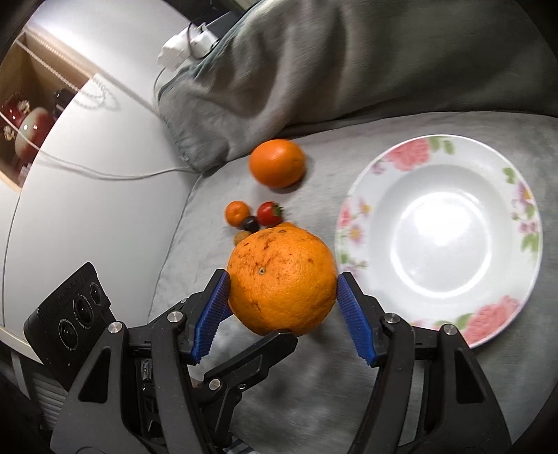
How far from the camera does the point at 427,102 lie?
187 mm

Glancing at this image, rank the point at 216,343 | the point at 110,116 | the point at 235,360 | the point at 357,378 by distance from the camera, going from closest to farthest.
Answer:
the point at 235,360
the point at 357,378
the point at 216,343
the point at 110,116

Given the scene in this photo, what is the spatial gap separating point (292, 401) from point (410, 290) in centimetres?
14.8

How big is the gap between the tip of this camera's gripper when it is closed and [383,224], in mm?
106

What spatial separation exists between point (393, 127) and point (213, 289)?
257 millimetres

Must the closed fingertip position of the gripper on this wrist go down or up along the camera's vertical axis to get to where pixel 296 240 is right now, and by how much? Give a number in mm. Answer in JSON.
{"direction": "up", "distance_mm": 25}

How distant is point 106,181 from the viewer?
328 mm

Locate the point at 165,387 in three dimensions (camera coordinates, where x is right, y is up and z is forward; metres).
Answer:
(-0.032, -0.046, 0.039)

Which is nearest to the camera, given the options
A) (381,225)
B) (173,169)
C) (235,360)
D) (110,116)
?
(235,360)

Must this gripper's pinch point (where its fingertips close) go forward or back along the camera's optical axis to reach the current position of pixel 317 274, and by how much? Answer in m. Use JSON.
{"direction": "back", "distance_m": 0.019}

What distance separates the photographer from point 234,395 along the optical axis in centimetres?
8.0

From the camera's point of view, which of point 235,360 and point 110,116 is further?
point 110,116

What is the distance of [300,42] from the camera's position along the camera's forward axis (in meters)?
0.176

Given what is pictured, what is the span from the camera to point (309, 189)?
26.2cm

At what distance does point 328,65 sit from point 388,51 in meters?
0.072

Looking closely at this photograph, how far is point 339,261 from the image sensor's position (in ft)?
0.545

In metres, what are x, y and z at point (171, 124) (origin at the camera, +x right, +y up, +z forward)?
(-0.227, 0.199, 0.373)

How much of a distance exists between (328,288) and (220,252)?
0.777 feet

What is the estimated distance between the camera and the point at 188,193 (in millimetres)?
484

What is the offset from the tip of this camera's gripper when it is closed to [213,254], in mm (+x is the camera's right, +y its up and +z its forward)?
(-107, -17, 194)

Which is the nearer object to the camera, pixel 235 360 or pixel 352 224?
pixel 235 360

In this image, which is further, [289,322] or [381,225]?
[381,225]

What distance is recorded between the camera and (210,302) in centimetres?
8.7

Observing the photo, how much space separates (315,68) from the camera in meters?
0.198

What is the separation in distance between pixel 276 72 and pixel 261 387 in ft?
1.225

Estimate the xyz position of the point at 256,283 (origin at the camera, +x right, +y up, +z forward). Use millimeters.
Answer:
(-13, -34, 112)

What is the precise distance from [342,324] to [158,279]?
0.409 metres
